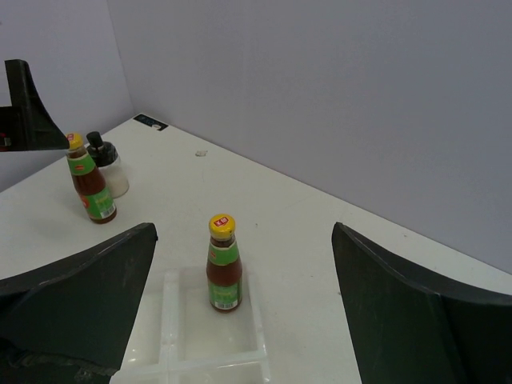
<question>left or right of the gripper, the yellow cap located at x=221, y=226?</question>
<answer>For the yellow cap located at x=221, y=226, it's left.</answer>
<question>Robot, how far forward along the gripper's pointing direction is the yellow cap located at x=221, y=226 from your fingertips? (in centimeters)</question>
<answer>The yellow cap located at x=221, y=226 is 13.5 cm ahead.</answer>
